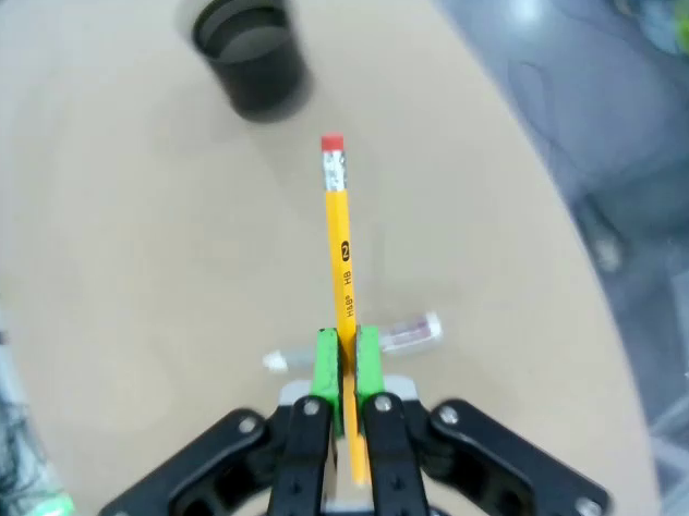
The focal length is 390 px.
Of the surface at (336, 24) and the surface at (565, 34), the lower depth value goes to the surface at (336, 24).
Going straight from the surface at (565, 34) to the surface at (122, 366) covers 70.2 in.
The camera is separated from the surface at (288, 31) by 9.9 in.
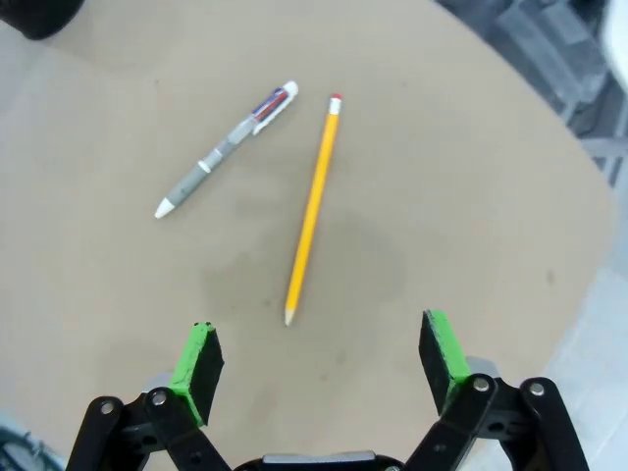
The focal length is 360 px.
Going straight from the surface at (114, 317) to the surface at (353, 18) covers 12.4 in.
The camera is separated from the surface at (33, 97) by 8.7 in.
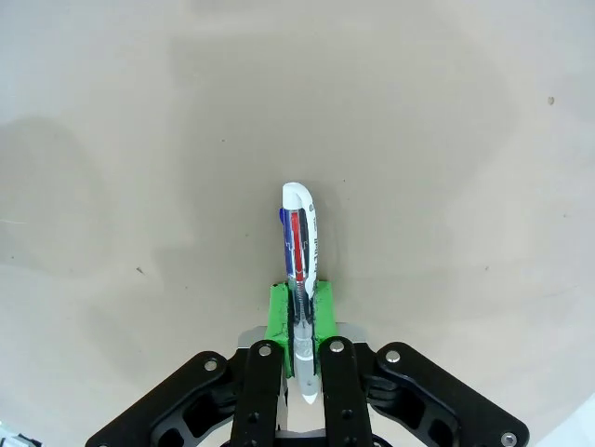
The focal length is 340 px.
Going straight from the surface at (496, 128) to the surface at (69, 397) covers 13.6 in.
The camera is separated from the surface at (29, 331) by 6.8 in.
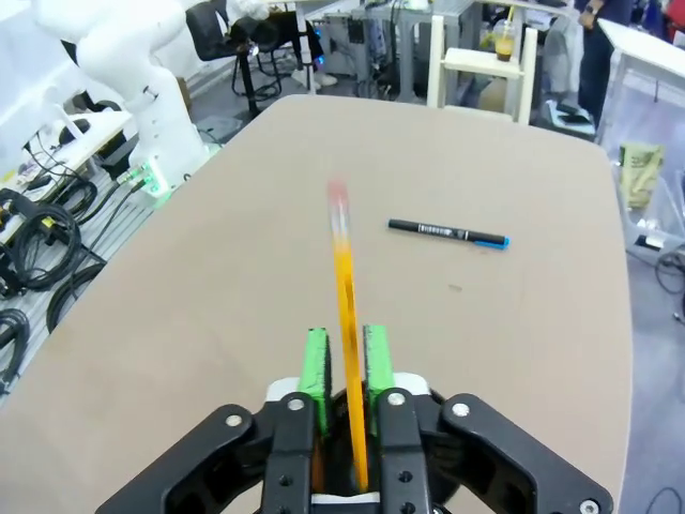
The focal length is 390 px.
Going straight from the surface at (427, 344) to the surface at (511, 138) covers 14.9 in.
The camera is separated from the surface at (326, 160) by 20.7 in.
